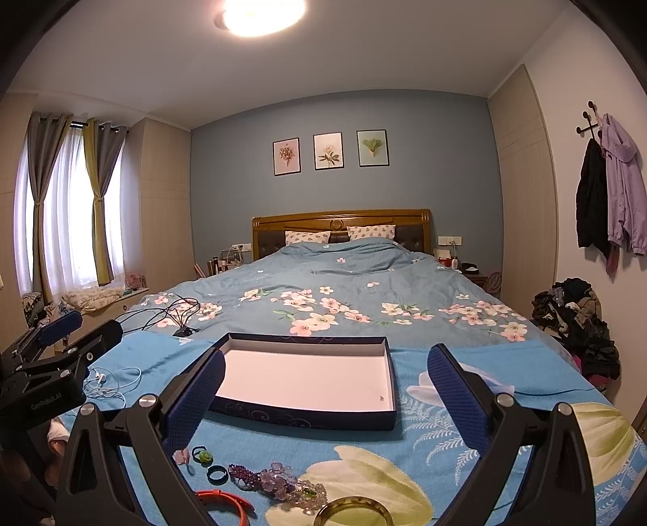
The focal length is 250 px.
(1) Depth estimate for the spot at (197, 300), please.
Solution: Around 1123 millimetres
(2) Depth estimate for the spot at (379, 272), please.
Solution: Around 1519 millimetres
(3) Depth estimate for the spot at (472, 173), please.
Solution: Around 2043 millimetres
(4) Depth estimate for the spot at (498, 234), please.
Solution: Around 2116 millimetres
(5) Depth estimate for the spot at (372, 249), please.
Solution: Around 2003 millimetres
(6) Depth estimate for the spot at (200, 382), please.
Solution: Around 82 millimetres
